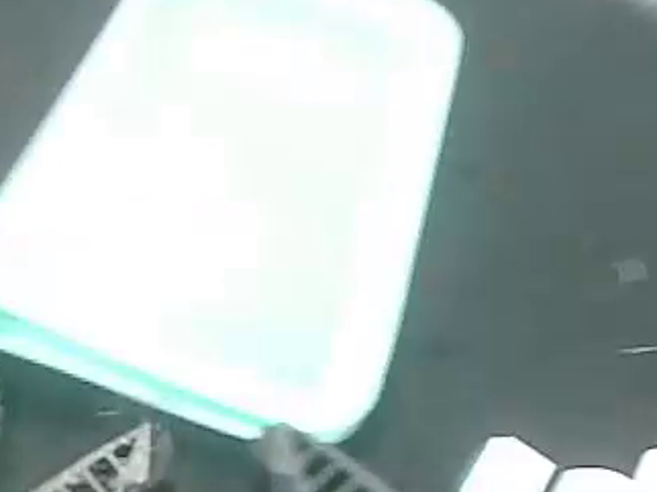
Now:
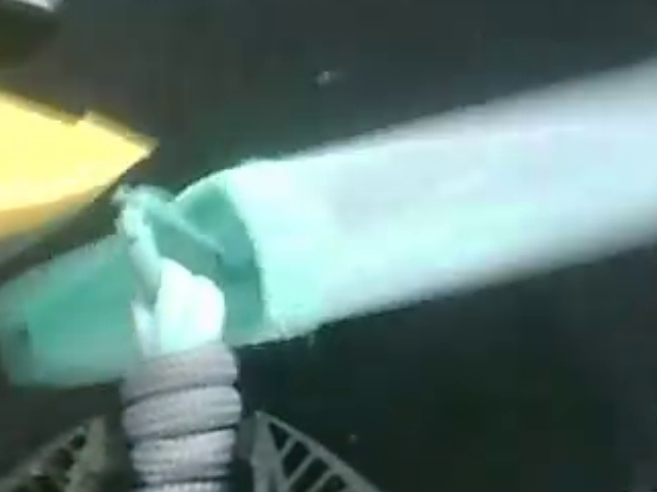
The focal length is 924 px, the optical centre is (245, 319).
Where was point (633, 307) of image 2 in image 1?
[566, 179]
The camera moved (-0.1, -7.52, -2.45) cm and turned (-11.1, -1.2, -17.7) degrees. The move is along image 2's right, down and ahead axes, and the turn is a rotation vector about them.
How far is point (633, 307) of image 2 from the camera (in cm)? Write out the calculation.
Same point in image 1: (566, 179)
Lens distortion: small
With the camera's turn undone = (566, 179) rotated by (11.1, 1.2, 17.7) degrees = (658, 104)
Parallax in y = 104 - 307 = -203 px
Pixels from centre = 104 - 319 = -215 px
Depth = (focal length × move down - pixels from centre × move ahead) / parallax = (924 × (-7.52) - (-215) × (-2.45)) / (-203) = (-6948.48 - 526.75) / (-203) = -7475.23 / (-203) = 36.8 cm
